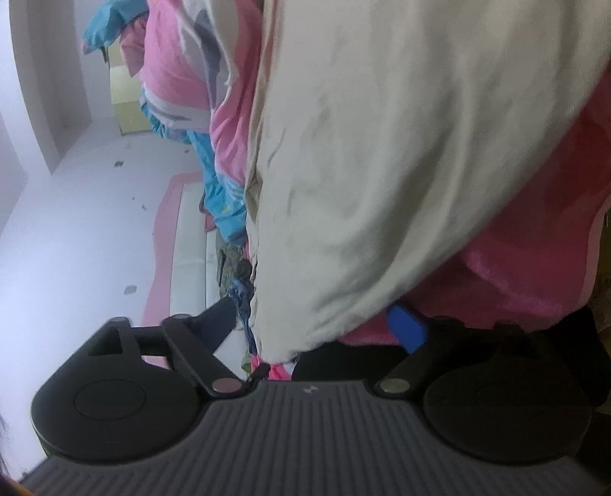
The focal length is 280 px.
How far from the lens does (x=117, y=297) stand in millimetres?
1360

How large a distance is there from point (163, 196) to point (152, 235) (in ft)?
1.118

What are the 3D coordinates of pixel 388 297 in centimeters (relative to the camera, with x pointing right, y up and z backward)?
(3.6, -2.7, -12.7)

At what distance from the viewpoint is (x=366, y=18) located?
0.264 ft

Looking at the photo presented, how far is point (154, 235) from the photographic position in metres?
1.592

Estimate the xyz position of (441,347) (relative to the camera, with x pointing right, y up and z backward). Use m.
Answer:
(0.038, -0.032, -0.074)

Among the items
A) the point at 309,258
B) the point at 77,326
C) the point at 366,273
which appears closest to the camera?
the point at 366,273

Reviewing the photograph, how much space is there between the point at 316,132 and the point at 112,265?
1827 millimetres

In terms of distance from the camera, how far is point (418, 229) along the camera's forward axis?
10.2 centimetres

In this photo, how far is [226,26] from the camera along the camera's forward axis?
1.352ft

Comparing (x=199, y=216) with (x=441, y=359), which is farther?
(x=199, y=216)

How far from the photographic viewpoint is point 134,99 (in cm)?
191.5

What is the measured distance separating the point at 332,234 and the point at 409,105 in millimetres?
82

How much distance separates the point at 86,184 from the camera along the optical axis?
1.819 m

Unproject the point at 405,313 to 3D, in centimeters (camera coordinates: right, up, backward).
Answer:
(4.1, -3.3, -11.7)

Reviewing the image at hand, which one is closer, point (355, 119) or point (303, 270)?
point (355, 119)

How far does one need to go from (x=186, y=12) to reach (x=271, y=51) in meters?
0.290

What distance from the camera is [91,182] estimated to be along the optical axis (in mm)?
1850

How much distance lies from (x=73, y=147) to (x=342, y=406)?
3.346 m

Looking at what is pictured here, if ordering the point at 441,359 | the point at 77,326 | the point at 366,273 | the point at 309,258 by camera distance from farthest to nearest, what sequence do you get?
the point at 77,326 → the point at 309,258 → the point at 366,273 → the point at 441,359

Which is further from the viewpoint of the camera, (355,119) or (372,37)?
(355,119)

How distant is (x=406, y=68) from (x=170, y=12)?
594mm

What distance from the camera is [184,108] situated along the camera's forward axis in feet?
2.004
